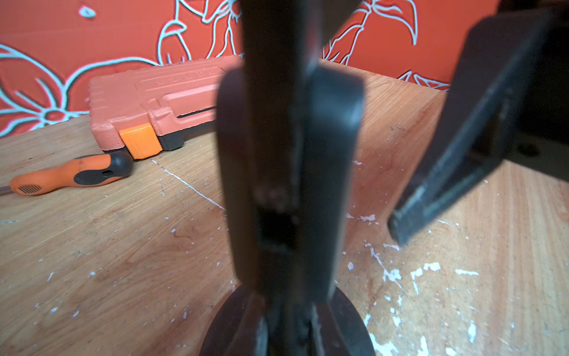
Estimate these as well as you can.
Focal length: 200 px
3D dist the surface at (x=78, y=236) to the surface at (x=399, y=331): 29.2 cm
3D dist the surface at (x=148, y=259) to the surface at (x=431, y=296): 24.3 cm
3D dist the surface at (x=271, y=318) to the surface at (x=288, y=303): 0.8 cm
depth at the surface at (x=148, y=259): 17.8 cm
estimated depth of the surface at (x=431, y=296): 16.3 cm
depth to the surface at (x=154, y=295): 15.8 cm
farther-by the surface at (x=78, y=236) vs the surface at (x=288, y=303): 13.0 cm
